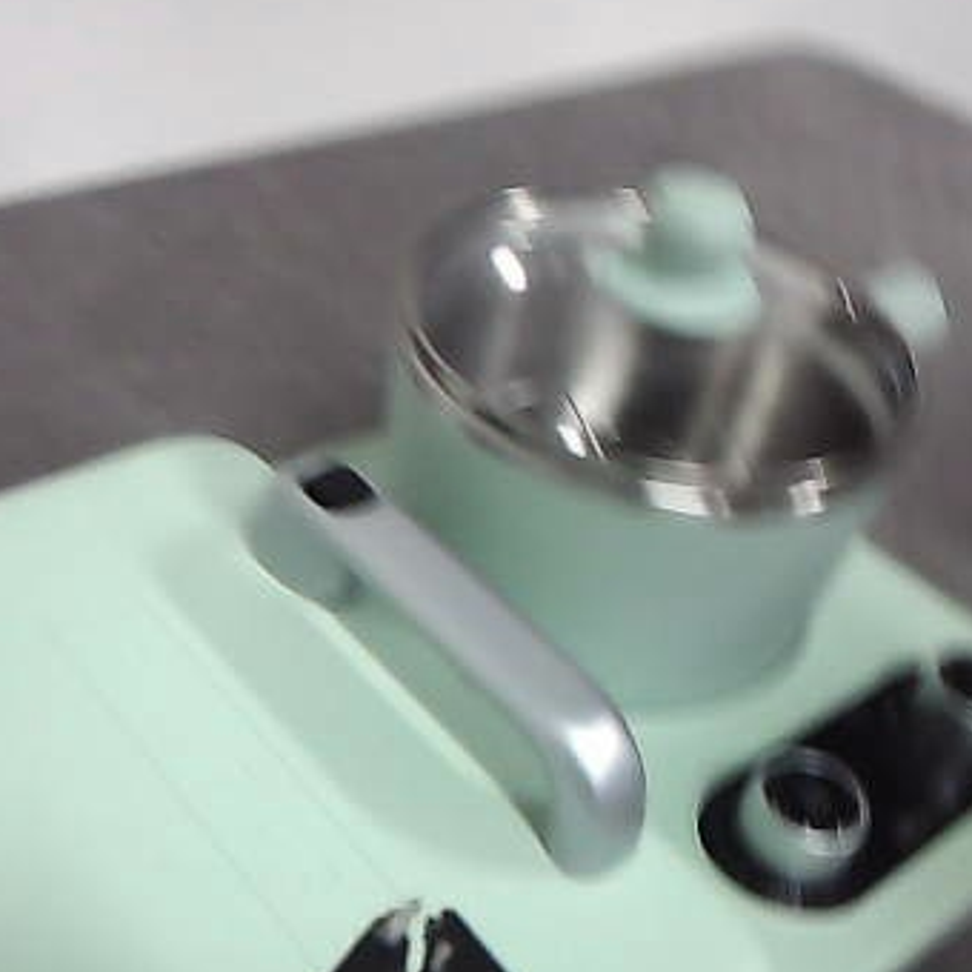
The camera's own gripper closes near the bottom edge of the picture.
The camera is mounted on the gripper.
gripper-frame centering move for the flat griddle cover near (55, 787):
left 9 cm; down 7 cm
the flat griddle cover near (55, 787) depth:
31 cm
